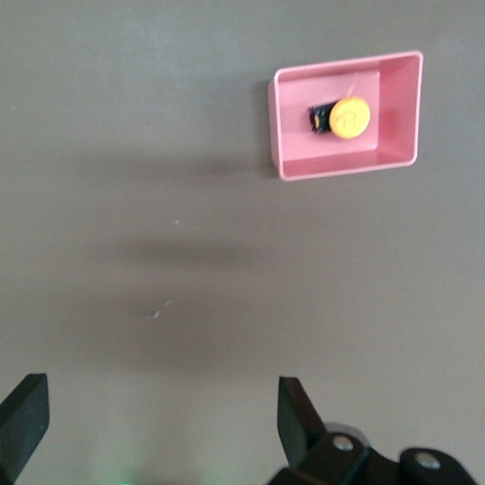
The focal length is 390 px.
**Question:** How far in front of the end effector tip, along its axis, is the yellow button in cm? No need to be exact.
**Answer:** Roughly 23 centimeters.

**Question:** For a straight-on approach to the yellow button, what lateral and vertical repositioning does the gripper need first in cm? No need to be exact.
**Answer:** 17 centimeters right / 16 centimeters up.

